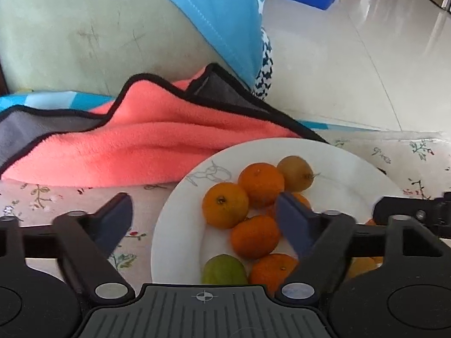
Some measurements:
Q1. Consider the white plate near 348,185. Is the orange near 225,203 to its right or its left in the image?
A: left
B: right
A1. A

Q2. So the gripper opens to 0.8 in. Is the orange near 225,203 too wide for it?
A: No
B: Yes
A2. B

